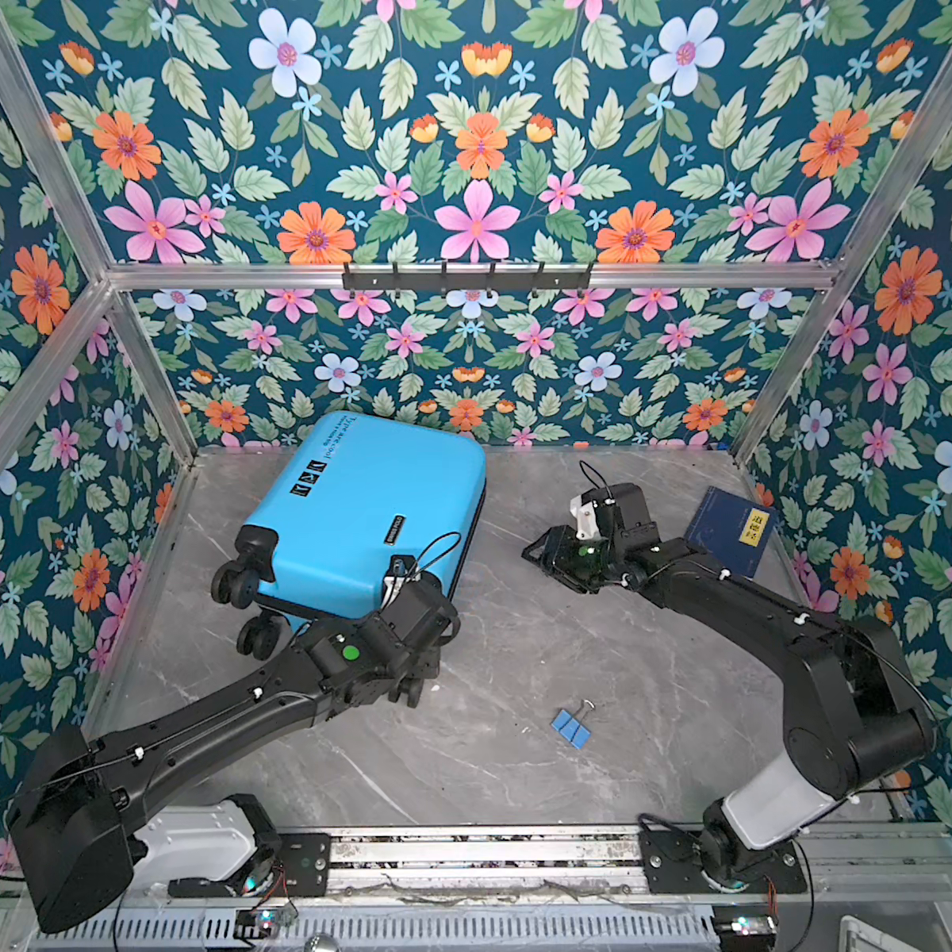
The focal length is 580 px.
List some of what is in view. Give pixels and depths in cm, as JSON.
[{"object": "blue binder clip", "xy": [573, 727], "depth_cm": 84.7}]
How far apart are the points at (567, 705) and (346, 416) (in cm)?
58.6
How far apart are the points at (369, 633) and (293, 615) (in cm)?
30.3
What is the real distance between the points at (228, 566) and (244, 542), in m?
0.04
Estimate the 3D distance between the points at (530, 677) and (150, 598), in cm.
67.7
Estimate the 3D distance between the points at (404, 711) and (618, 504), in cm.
44.8
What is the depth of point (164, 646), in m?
0.95
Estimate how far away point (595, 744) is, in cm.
85.3
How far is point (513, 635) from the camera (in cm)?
95.6
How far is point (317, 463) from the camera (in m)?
0.91
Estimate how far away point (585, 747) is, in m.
0.84
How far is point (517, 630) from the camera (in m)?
0.97
